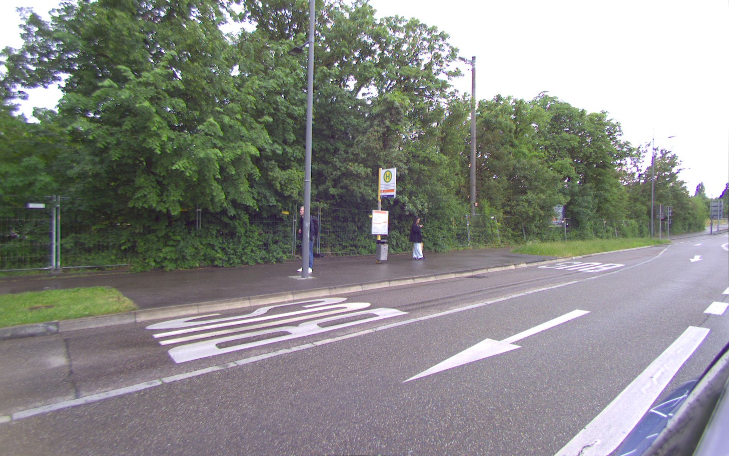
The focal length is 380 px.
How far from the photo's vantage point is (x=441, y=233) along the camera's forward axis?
19.6m

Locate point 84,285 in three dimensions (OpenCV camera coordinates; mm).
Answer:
(-6125, 1318, 8398)

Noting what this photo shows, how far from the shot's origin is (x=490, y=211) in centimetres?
2329

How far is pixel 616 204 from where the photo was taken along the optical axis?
4137 centimetres

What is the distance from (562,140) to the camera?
33.6m

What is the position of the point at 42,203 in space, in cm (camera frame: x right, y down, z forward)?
(-810, -50, 964)

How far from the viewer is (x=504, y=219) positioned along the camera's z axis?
2452cm

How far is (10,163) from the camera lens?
10.0m

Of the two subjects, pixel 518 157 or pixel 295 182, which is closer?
pixel 295 182

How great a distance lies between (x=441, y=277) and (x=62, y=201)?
34.7 feet

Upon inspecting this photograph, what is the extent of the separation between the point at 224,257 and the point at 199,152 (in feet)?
13.0

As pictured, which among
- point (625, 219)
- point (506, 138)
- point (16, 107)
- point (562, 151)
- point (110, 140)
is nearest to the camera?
point (110, 140)

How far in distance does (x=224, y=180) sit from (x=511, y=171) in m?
23.9

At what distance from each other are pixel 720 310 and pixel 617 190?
3786cm

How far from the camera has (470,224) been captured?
22.3m

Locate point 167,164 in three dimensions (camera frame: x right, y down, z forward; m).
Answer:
(-4.96, -1.48, 9.74)

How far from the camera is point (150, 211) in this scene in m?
11.1

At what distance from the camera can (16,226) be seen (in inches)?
461

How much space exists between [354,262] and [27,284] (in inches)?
349

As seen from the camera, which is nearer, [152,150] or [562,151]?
[152,150]

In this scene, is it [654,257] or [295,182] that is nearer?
[295,182]

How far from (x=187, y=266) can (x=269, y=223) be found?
11.8 feet

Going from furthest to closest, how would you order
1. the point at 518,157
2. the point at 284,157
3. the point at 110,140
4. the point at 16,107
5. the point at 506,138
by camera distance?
the point at 506,138, the point at 518,157, the point at 284,157, the point at 16,107, the point at 110,140
